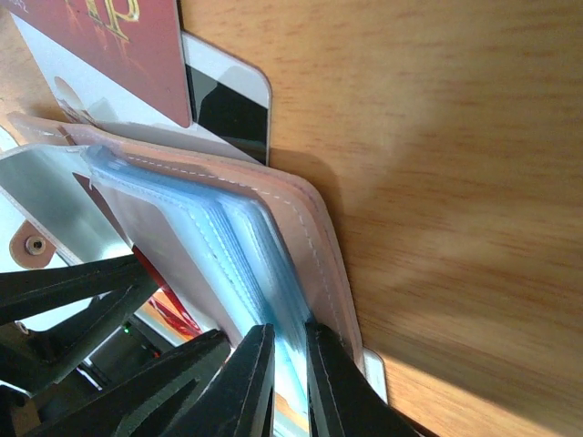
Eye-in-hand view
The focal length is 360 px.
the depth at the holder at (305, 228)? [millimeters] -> roughly 65 millimeters
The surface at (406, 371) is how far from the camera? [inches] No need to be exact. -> roughly 3 inches
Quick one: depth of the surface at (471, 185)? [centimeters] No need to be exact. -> roughly 4 centimeters
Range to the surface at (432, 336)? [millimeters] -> roughly 68 millimeters
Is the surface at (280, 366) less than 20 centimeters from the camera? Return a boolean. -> true
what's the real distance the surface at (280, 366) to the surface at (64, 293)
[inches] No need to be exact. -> roughly 3 inches
